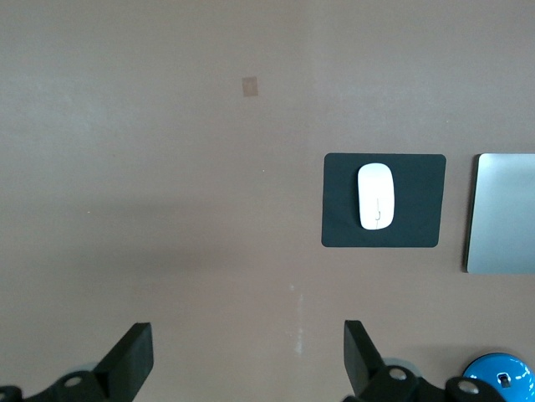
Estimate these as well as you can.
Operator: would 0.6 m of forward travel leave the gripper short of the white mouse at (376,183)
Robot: no
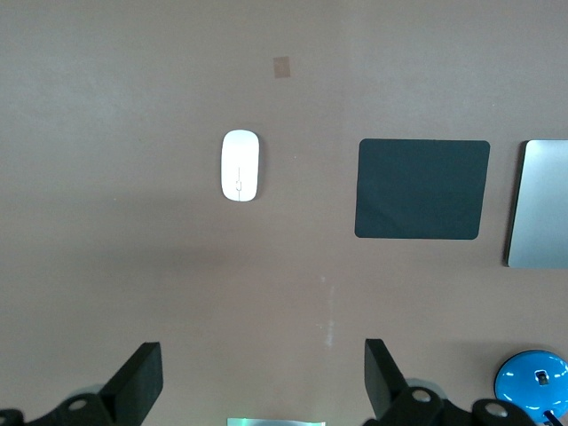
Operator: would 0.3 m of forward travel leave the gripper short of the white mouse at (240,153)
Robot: yes
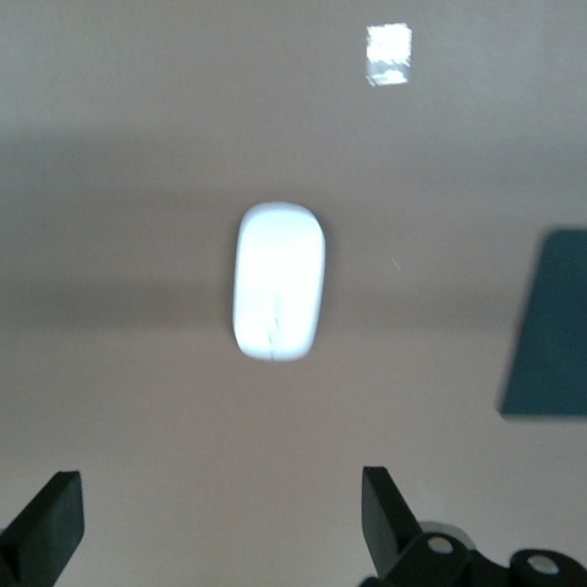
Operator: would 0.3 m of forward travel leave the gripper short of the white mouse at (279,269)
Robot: no
